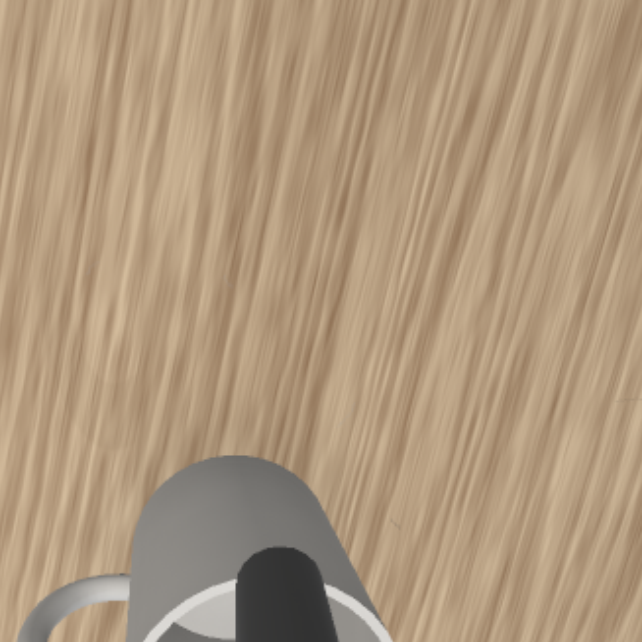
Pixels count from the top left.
The left/right gap between the gripper fingers and the spot at pixel column 480, row 326 measures 5 in right.
In this image, the spot at pixel column 30, row 460 sits on the gripper's left.
To line up with the spot at pixel column 299, row 199, the gripper must shift right.
The axial distance from the jaws to the spot at pixel column 480, row 326 is 8 in.
